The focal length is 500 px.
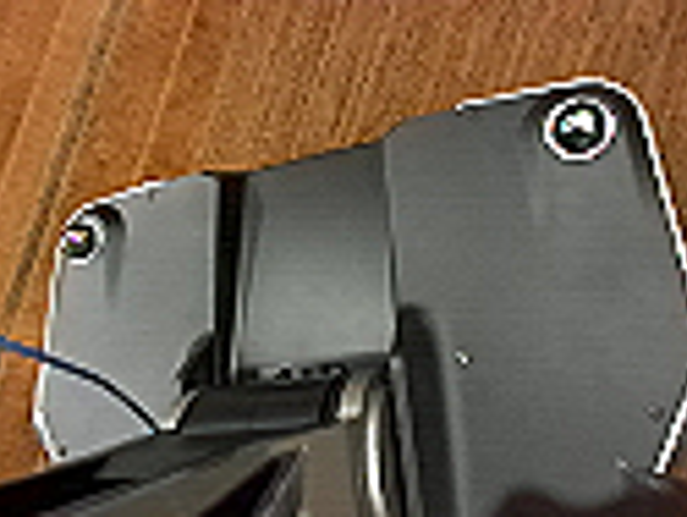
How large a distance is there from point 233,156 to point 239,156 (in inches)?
0.44

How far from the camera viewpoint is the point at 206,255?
52.8 centimetres

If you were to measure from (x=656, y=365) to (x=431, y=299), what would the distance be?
17.7cm

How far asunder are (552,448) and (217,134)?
0.73 m

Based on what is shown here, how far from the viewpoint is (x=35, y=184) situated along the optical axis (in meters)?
1.03

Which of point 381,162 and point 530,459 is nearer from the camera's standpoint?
point 530,459

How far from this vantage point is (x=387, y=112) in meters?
0.77

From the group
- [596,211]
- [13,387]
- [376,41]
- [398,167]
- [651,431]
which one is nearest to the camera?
[651,431]

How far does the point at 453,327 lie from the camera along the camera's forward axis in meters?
0.41

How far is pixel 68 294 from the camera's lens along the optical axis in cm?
58.7

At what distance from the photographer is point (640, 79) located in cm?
62.9

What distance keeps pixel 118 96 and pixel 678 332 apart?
3.248ft

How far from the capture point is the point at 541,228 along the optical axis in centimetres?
40.1

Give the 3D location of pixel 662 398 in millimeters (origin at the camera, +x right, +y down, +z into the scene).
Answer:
(231, 102, 343)

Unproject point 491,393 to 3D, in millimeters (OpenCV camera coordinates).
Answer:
(117, 107, 383)

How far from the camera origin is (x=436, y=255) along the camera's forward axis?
0.43 m

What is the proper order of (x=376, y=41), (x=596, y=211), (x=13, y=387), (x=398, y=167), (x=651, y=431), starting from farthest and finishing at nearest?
(x=13, y=387) > (x=376, y=41) > (x=398, y=167) > (x=596, y=211) > (x=651, y=431)

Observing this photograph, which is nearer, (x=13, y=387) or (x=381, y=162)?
(x=381, y=162)

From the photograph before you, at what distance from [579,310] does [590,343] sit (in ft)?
0.09

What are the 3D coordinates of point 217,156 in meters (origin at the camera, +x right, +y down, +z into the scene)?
(-0.215, -0.175, 0.875)

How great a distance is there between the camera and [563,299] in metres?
0.38

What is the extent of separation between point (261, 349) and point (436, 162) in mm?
255
